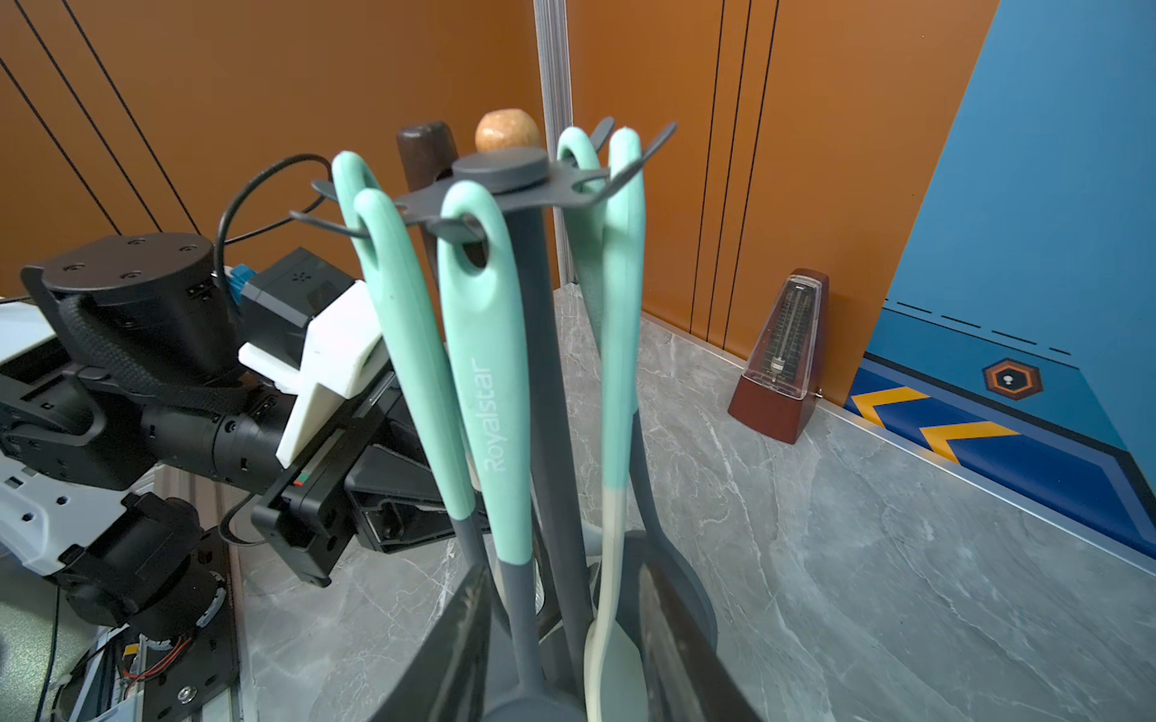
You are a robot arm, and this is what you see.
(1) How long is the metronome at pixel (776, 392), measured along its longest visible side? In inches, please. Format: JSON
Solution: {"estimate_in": 7.9}
